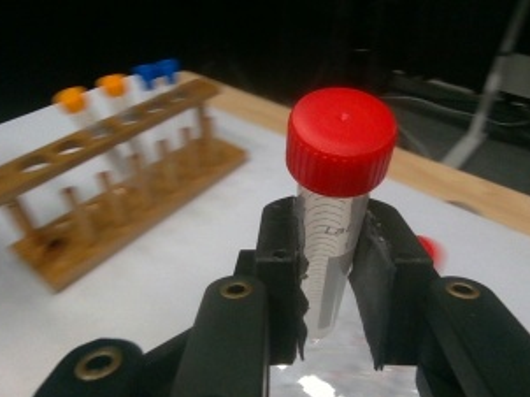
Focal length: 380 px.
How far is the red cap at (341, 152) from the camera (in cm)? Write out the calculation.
Physical size ≈ 1.8 cm
Opposite edges: (341, 88), (341, 195)
Size in pixels = 195 - 88 = 107 px
Depth = focal length × physical size / size in pixels = 380 × 1.8 / 107 = 6.4 cm
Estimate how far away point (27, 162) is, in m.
0.30
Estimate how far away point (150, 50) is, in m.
1.25
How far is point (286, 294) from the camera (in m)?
0.07
